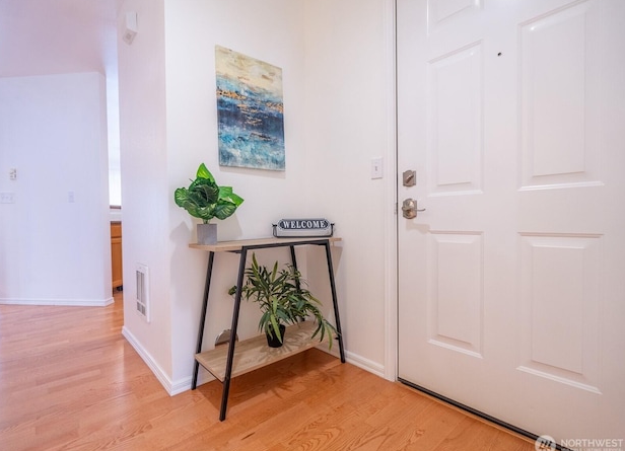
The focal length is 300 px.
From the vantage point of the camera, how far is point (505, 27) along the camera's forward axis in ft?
3.88

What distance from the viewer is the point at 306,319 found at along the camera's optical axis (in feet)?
6.57

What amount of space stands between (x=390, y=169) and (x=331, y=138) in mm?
493

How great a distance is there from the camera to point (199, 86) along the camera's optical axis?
5.04ft

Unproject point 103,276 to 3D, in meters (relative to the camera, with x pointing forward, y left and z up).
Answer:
(3.01, 2.10, -0.51)

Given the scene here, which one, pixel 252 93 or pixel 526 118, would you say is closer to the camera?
pixel 526 118

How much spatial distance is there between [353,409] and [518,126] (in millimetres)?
1356

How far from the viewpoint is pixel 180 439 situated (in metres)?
1.15

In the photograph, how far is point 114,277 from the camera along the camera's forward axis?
139 inches

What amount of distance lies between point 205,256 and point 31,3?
2.24 metres

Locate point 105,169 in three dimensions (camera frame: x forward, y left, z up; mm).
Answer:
(3036, 2110, 566)

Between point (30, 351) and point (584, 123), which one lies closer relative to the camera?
point (584, 123)

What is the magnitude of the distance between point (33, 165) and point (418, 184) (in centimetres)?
373

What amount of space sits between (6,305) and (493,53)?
448cm

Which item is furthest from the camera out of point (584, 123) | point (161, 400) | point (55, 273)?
point (55, 273)

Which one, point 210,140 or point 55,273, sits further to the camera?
point 55,273

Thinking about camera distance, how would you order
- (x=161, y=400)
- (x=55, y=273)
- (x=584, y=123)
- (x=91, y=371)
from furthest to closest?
(x=55, y=273), (x=91, y=371), (x=161, y=400), (x=584, y=123)

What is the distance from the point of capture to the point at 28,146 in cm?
303

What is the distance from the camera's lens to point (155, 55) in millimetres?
1536

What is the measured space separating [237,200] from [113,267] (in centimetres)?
295

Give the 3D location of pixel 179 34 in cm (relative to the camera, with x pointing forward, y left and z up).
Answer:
(147, 66, 94)

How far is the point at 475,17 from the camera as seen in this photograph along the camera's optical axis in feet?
4.14

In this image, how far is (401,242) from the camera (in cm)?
153
